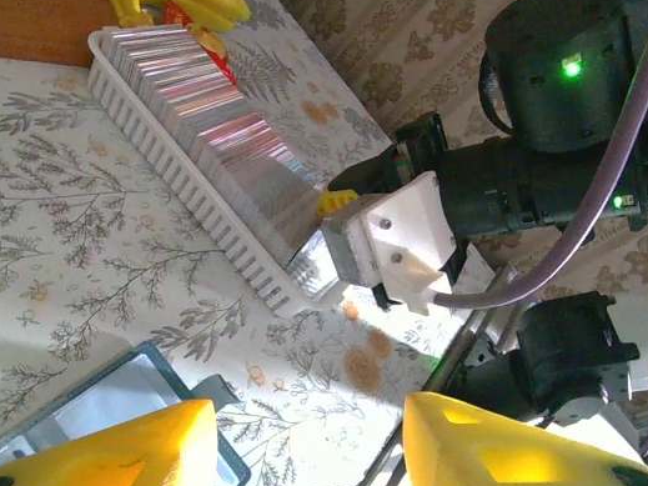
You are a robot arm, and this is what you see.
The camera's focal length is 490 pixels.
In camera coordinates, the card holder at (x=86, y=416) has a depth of 24.0 centimetres.
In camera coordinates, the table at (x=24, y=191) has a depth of 29.4 centimetres.
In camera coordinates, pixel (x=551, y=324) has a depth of 40.1 centimetres.
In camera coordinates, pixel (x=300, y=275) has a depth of 34.6 centimetres.
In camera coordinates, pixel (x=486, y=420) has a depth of 7.9 centimetres.
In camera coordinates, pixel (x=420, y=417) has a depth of 8.0 centimetres.
